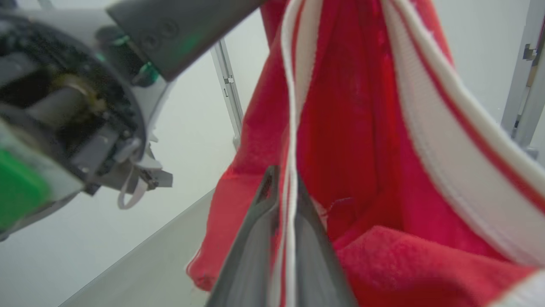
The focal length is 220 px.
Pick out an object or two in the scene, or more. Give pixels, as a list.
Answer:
- held jersey (344,129)

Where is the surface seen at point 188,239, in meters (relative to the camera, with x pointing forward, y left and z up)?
(0.798, 0.313, -0.322)

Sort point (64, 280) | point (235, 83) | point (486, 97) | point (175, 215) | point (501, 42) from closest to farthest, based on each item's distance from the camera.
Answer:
1. point (501, 42)
2. point (486, 97)
3. point (64, 280)
4. point (175, 215)
5. point (235, 83)

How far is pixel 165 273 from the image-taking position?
68.6 cm

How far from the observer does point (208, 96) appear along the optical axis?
33.60 inches

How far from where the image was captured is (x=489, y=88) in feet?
1.75

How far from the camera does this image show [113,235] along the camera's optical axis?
69.0 cm

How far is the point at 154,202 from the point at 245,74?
0.63 meters

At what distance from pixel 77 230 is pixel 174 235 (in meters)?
0.30

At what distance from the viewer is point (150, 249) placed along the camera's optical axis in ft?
2.59

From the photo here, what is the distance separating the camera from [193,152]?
846mm

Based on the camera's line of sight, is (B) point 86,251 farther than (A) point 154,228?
No

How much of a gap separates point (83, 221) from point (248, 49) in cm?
82.0

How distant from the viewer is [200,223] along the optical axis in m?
0.86

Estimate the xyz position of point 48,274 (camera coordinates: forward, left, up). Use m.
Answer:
(0.560, 0.625, -0.337)

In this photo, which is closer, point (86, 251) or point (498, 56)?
point (498, 56)

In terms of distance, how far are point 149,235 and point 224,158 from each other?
0.41 metres

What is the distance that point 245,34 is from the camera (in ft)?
2.77
